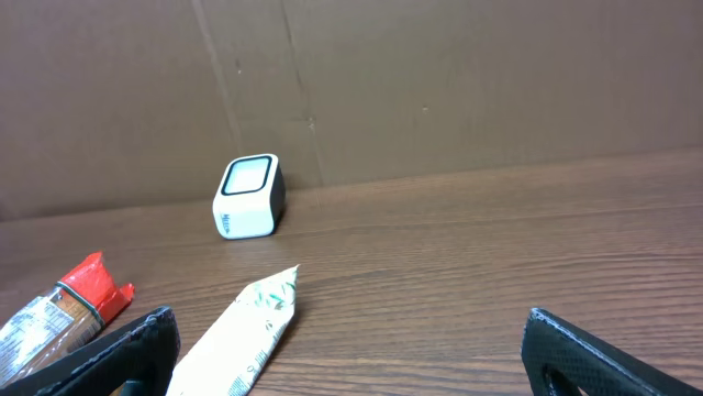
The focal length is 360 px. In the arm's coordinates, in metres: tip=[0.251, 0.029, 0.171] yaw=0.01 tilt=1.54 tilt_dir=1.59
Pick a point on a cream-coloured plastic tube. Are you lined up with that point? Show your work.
Cream-coloured plastic tube: at (218, 370)
Going straight down, the gripper lands: below the image
Error right in the image ≈ -0.132 m
Error up in the image ≈ 0.119 m
Image right, in the arm's axes = (cos(yaw), sin(yaw)) = (cos(0.01), sin(0.01)) = (1.000, 0.010)
Image up, in the arm's axes = (-sin(yaw), cos(yaw)) = (-0.010, 1.000)
Move = error right × image right + error up × image up = -0.132 × (1.000, 0.010) + 0.119 × (-0.010, 1.000) = (-0.133, 0.118) m
Target = tip + move = (0.251, 0.029) + (-0.133, 0.118) = (0.118, 0.147) m
Length of the move = √((-0.133)² + 0.118²) = 0.178 m
Lined up (within 0.02 m)? 0.178 ≥ 0.02, so no
